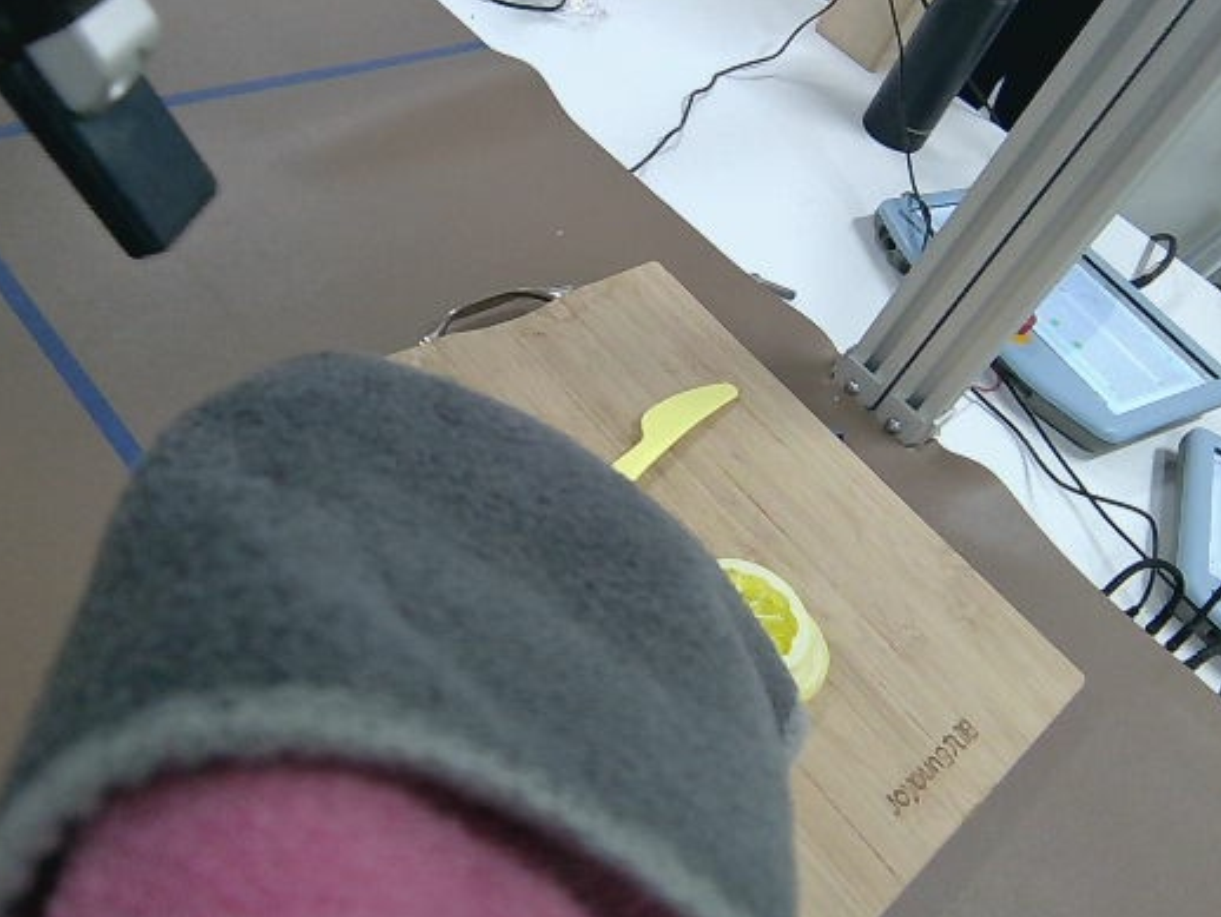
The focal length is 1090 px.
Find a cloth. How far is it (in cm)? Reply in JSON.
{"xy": [364, 564], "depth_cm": 12.1}
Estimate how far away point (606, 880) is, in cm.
10.6
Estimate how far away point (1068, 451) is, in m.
0.871
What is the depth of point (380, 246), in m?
0.617
